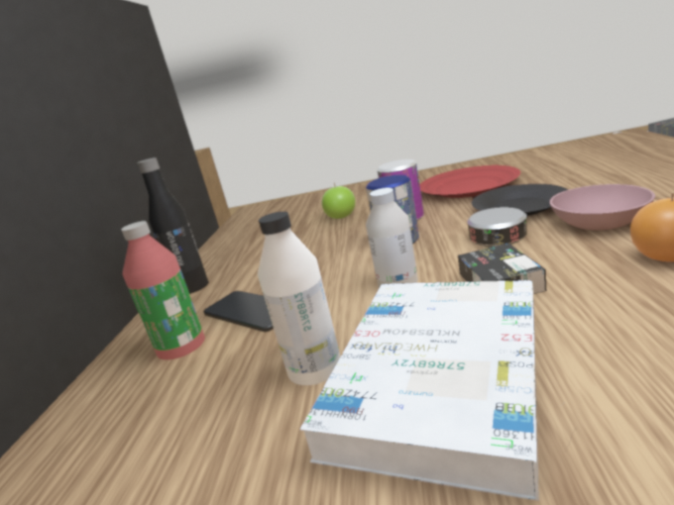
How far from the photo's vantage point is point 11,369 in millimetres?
580

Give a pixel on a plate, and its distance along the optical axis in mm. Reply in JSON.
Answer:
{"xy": [469, 180], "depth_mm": 1037}

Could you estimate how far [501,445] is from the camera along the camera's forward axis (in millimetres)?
310

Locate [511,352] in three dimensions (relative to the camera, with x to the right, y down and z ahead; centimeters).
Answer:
(15.1, 8.6, 39.9)

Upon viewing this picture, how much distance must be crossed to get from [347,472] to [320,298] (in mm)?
161

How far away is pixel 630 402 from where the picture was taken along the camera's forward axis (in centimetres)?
36.9

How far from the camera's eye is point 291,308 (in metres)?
0.437

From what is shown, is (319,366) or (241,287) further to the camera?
(241,287)

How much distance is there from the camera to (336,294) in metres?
0.653

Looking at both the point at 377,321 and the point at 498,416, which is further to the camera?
the point at 377,321

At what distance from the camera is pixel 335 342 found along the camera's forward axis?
48.0 centimetres

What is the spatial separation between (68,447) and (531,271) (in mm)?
539

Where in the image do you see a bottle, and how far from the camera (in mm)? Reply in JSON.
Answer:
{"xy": [391, 241], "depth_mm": 597}

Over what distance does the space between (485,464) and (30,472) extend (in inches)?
16.72

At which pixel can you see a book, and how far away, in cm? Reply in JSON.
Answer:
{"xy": [437, 389], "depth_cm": 37.3}

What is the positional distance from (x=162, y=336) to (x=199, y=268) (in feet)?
0.741

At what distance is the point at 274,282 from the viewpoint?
42.9 centimetres

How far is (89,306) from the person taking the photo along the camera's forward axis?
74.6 centimetres

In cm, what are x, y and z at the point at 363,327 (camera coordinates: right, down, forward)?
(2.8, 8.0, 48.6)

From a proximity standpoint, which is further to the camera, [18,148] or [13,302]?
[18,148]
